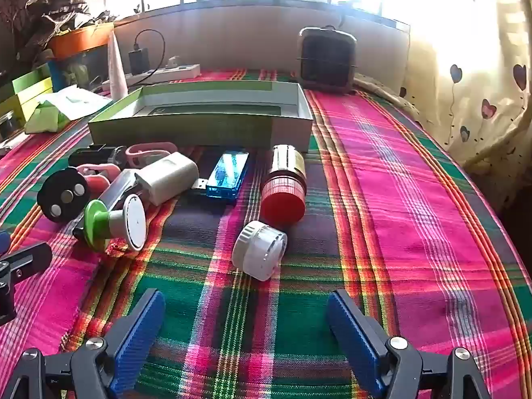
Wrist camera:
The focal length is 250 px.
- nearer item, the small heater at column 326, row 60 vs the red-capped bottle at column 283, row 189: the red-capped bottle
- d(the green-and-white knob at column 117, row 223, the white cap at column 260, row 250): 0.08 meters
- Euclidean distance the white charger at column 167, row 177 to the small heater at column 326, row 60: 0.41 meters
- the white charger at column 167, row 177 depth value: 0.17 meters
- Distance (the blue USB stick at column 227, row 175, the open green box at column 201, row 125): 0.08 meters
